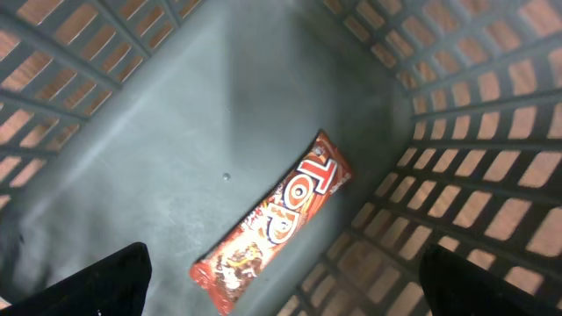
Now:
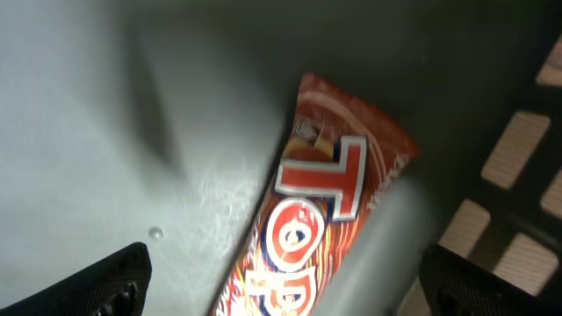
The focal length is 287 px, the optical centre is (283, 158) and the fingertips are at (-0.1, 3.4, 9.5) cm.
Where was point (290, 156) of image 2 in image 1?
[308, 158]
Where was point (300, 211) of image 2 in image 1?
[305, 181]
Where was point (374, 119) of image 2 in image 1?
[341, 158]
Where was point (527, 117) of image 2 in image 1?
[392, 175]
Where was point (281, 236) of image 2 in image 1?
[293, 189]
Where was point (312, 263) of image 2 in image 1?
[298, 211]
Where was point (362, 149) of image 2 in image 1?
[335, 165]
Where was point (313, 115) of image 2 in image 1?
[321, 146]
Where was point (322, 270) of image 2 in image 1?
[301, 217]
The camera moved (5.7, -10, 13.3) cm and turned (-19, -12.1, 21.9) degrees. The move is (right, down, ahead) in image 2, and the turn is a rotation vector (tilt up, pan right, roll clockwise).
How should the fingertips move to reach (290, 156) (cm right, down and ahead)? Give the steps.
Match in image 1: (308, 158)
Lens distortion: small
Corrected for the turn = (308, 158) rotated by (19, 12.1, -21.9) degrees = (352, 36)
Parallax in y = 36 - 156 = -120 px
Pixels from centre = 36 - 158 = -122 px
Depth = (focal length × move down - pixels from centre × move ahead) / parallax = (287 × (-10) - (-122) × 13.3) / (-120) = (-2870 - (-1622.6)) / (-120) = -1247.4 / (-120) = 10.4 cm
Right of the camera = (x - centre x) × depth / focal length = (290 - 283) × 10.4 / 287 = 0.3 cm
Down from the camera = (y - centre y) × depth / focal length = (156 - 158) × 10.4 / 287 = -0.1 cm
From the fingertips = (right, down, depth) - fingertips = (0.3, -0.1, 10.4) - (-0.1, 3.4, 9.5) = (0.4, -3.5, 0.9) cm
Between the fingers? no
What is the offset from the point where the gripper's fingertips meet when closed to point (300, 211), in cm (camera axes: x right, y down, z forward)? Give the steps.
Match in image 1: (305, 181)
Lens distortion: small
Corrected for the turn = (305, 181) rotated by (19, 12.1, -21.9) degrees = (357, 62)
Parallax in y = 62 - 211 = -149 px
Pixels from centre = 62 - 158 = -96 px
Depth = (focal length × move down - pixels from centre × move ahead) / parallax = (287 × (-10) - (-96) × 13.3) / (-149) = (-2870 - (-1276.8)) / (-149) = -1593.2 / (-149) = 10.7 cm
Right of the camera = (x - centre x) × depth / focal length = (300 - 283) × 10.7 / 287 = 0.6 cm
Down from the camera = (y - centre y) × depth / focal length = (211 - 158) × 10.7 / 287 = 2.0 cm
From the fingertips = (right, down, depth) - fingertips = (0.6, 2.0, 10.7) - (-0.1, 3.4, 9.5) = (0.7, -1.4, 1.2) cm
Between the fingers? no
